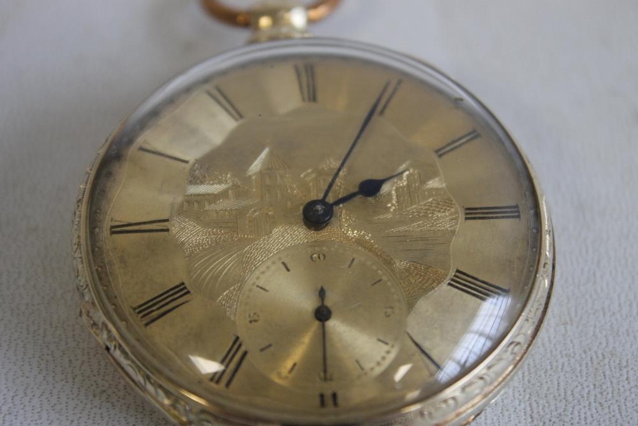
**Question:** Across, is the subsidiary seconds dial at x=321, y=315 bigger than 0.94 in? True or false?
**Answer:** False

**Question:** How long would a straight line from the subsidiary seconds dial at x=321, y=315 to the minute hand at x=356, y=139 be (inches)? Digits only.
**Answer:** 0.7

